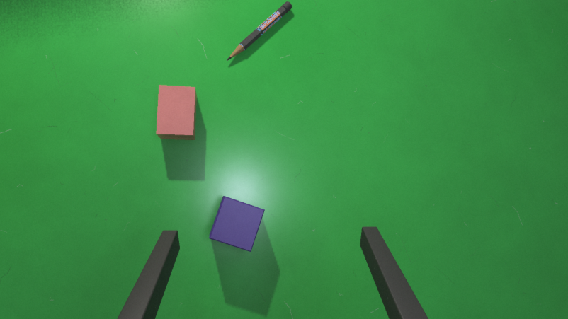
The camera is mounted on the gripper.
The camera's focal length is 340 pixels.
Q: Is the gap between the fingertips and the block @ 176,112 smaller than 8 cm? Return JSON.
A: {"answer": false}
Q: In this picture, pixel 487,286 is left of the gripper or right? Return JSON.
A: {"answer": "right"}
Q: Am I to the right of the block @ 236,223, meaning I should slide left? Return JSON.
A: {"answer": true}
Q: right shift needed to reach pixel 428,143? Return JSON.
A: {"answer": true}
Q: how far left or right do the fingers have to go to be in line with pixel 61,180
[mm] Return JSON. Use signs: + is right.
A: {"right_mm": -172}
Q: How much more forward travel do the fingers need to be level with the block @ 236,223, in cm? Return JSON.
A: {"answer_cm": 9.0}
